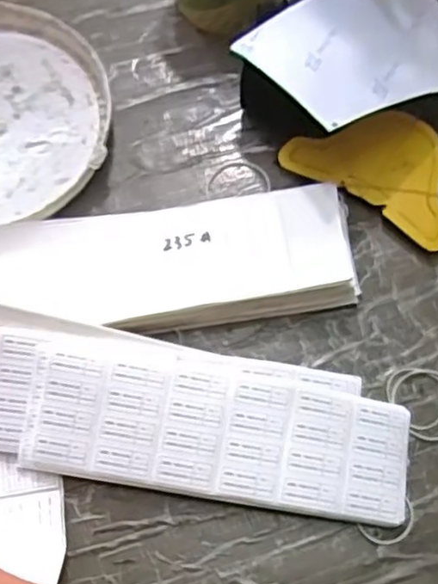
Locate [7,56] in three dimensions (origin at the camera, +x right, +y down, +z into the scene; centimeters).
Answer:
(-17.3, -18.5, 58.4)

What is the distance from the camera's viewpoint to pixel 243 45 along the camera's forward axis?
51.3 centimetres

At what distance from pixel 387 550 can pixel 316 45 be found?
367 millimetres

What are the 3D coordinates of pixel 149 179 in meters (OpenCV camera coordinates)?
(-0.054, -0.084, 0.537)

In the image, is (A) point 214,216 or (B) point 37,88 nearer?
(A) point 214,216

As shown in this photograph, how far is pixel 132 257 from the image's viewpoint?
474 mm

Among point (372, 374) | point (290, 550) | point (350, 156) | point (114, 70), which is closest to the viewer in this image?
point (290, 550)

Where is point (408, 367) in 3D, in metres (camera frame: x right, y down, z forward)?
(0.139, 0.057, 0.448)

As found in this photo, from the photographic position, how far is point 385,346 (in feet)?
1.500

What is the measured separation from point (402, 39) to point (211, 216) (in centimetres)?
20.7

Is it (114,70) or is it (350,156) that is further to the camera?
(114,70)

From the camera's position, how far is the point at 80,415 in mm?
421

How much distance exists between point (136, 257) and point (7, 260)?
0.093 metres

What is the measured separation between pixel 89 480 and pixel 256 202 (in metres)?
0.238

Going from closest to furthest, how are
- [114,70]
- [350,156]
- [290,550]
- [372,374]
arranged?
[290,550] → [372,374] → [350,156] → [114,70]

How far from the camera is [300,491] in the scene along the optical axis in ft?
1.295

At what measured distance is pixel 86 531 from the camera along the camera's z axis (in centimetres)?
40.3

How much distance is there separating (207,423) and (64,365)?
106mm

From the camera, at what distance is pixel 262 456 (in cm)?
40.4

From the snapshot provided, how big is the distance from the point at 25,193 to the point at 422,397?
340mm

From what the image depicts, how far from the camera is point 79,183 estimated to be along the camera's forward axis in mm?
516

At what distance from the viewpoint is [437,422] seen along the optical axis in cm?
42.8
